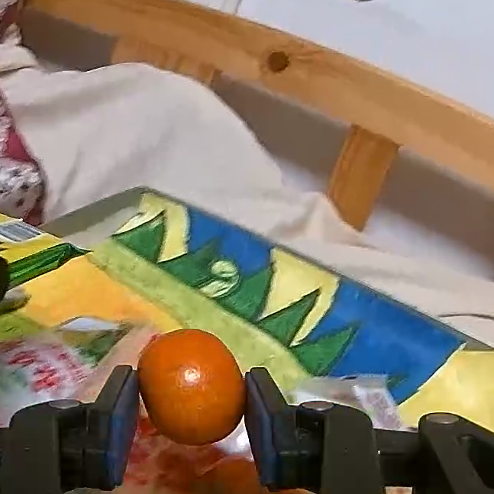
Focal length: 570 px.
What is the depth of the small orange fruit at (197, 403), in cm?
14.6
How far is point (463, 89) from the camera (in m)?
0.49
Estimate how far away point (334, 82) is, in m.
0.48
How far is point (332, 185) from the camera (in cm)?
50.7
